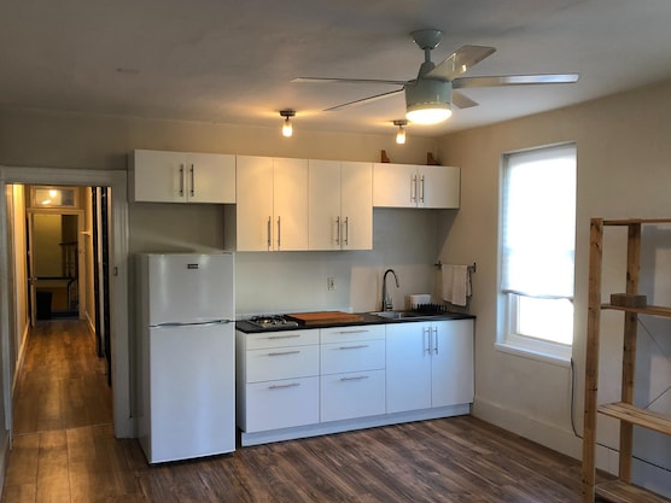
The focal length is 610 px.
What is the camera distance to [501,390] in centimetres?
500

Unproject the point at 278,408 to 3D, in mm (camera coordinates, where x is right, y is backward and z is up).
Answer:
(-433, -4610, -1188)

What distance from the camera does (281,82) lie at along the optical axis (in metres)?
3.61

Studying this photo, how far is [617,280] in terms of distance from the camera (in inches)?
154

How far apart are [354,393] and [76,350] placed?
16.9ft

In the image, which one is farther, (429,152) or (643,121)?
(429,152)

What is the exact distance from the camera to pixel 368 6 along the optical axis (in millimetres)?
2395

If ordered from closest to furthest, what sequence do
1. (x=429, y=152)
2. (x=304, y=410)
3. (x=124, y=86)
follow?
(x=124, y=86) < (x=304, y=410) < (x=429, y=152)

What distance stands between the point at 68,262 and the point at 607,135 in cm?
1143

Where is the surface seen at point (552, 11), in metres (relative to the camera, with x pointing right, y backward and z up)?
(0.87, -2.45, 0.96)

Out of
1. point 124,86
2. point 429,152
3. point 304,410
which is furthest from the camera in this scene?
point 429,152

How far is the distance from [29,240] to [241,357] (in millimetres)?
7650

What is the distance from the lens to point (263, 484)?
3893mm

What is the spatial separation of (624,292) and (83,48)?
11.2 feet

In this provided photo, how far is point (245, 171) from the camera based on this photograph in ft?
15.5

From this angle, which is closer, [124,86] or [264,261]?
[124,86]

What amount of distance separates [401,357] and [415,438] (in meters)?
0.66

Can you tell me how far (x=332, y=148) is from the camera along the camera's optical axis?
17.6ft

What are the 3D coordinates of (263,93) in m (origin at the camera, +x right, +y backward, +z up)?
(-0.45, -3.88, 1.00)

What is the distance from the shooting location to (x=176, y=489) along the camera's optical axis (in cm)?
384

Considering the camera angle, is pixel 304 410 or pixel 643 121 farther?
pixel 304 410

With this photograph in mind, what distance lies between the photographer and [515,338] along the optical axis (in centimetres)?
498

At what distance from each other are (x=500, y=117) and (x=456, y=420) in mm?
2545
